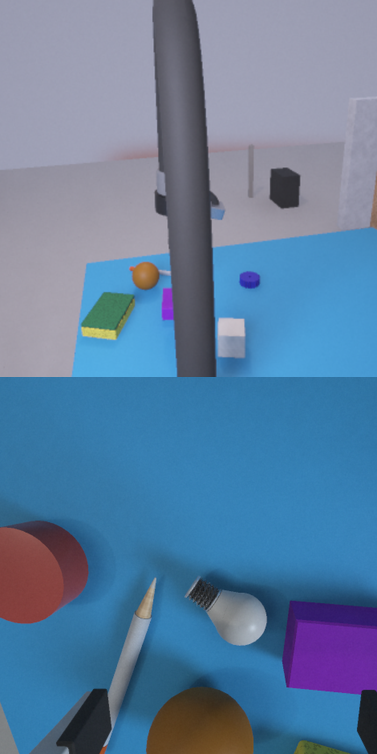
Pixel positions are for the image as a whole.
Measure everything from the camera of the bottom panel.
> From the jaws, how far left or right is the ball?
Estimate: 15 mm left.
> Would a 70 mm advance of the TCP along its approach vector fall short of the bulb? Reply YES or NO.
NO.
> How far vertically does the ball sit from the gripper's forward line, in the gripper's own frame?
Looks like 34 mm down.
> Does the hand have to go higher or lower in its camera image to point at the bulb?
Up, in the camera frame.
